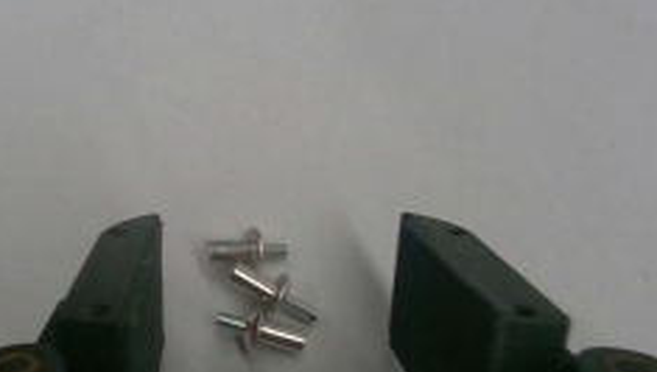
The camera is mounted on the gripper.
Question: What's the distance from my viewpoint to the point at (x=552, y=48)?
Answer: approximately 14.3 cm

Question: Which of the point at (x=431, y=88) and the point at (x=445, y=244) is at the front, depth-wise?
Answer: the point at (x=445, y=244)

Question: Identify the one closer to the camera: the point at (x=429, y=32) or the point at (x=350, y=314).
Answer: the point at (x=350, y=314)

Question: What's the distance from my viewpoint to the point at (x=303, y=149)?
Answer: approximately 13.2 cm

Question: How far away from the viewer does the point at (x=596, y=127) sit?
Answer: approximately 13.6 cm

